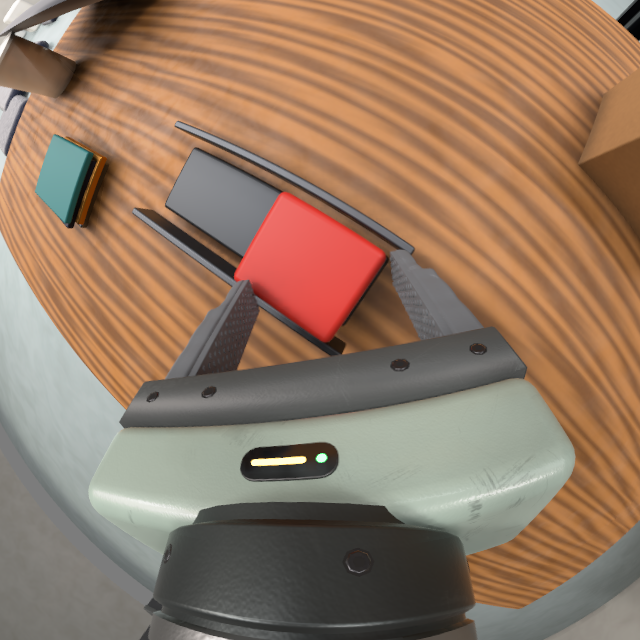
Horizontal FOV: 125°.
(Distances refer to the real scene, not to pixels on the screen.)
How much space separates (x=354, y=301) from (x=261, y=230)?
7.5 cm

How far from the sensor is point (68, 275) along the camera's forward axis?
0.346 m

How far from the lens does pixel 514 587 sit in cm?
29.5

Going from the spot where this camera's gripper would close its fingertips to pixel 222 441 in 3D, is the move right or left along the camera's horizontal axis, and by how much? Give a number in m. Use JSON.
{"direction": "left", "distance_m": 0.022}

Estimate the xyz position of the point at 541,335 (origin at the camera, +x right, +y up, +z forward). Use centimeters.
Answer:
(21.3, -1.5, 22.6)

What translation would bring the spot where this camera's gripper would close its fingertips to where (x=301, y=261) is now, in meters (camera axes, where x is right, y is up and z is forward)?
(-0.013, 0.012, -0.005)

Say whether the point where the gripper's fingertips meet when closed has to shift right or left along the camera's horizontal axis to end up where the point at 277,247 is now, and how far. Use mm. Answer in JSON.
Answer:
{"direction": "left", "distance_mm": 28}

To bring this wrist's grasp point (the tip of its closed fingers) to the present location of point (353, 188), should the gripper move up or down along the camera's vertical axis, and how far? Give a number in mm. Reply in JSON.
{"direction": "up", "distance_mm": 92}

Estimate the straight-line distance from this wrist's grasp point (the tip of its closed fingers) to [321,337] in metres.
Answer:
0.035

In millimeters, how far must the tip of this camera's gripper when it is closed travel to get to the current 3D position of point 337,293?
14

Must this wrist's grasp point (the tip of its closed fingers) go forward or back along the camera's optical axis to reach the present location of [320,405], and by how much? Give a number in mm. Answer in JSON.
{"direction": "back", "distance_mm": 121}

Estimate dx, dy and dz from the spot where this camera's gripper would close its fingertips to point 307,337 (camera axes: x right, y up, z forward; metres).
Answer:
(-0.010, -0.037, 0.034)

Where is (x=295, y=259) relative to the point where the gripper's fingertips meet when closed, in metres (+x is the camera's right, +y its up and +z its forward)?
(-0.016, 0.013, -0.005)

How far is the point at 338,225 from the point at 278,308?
0.065 meters

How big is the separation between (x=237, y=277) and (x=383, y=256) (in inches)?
3.77

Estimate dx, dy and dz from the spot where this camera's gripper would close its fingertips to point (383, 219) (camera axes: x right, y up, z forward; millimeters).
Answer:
(54, 63, 56)

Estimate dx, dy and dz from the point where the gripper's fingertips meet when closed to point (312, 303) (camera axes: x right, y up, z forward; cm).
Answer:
(-0.6, -1.4, -0.1)

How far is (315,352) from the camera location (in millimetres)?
278

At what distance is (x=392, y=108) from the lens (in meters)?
0.215

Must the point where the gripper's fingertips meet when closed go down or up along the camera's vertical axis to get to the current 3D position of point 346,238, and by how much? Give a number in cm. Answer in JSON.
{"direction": "up", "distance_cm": 2.4}
